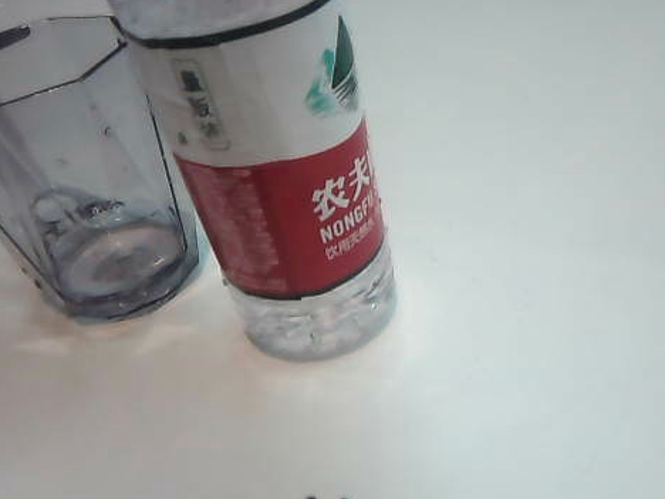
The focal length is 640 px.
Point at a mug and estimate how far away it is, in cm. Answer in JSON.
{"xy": [61, 164], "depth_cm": 21.9}
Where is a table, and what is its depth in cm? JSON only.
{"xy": [607, 292], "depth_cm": 25.0}
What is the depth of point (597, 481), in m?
0.194
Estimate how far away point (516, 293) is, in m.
0.256
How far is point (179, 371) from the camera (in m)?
0.247
